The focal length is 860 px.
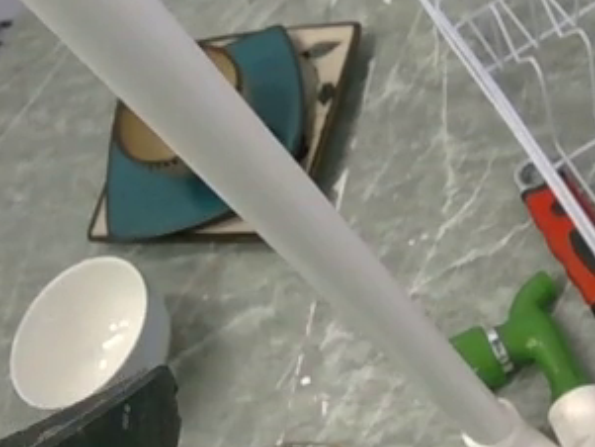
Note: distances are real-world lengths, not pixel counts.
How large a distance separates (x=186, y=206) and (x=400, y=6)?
0.251m

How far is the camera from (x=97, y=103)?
0.895m

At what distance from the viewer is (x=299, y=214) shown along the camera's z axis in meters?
0.287

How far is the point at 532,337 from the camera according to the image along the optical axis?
0.494 m

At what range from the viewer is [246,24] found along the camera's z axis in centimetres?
84.6

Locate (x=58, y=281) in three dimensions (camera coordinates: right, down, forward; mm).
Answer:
(-173, 45, 678)

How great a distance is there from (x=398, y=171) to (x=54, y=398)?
295mm

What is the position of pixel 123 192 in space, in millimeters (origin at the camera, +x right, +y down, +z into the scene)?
(-138, -24, 747)

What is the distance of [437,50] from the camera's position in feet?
2.284

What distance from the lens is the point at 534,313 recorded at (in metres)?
0.505

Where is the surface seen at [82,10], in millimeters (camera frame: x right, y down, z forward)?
(-49, -49, 217)

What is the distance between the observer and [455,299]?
0.565 metres

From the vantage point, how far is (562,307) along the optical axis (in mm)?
516

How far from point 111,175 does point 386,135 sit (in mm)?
242

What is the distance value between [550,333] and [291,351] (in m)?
0.197

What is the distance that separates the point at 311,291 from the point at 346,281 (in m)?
0.319

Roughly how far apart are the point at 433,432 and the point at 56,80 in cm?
61.0

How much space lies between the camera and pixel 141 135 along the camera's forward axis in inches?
27.66
